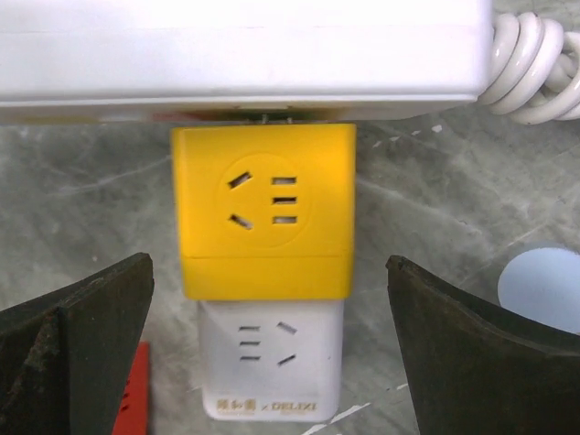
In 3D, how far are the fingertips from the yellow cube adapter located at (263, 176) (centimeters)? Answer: 4.0
